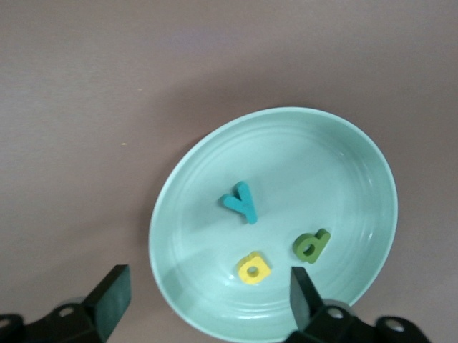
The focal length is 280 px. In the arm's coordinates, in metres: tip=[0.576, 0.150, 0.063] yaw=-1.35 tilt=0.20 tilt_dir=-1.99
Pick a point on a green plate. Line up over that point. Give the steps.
Green plate: pixel (322, 157)
Spot straight below the gripper: (204, 230)
Error right in the picture ≈ 0.097 m
Error up in the picture ≈ 0.055 m
Picture right, in the arm's axes = (cos(yaw), sin(yaw)) = (cos(-1.35), sin(-1.35)) = (0.219, -0.976)
Picture up, in the arm's axes = (-sin(yaw), cos(yaw)) = (0.976, 0.219)
Move = error right · picture right + error up · picture up = 0.097 · (0.219, -0.976) + 0.055 · (0.976, 0.219) = (0.075, -0.083) m
Goal = tip + move = (0.576, 0.150) + (0.075, -0.083) = (0.651, 0.067) m
Length of the move = √(0.075² + (-0.083)²) = 0.112 m
Lined up before moving (within 0.02 m)? 0.112 ≥ 0.02, so no
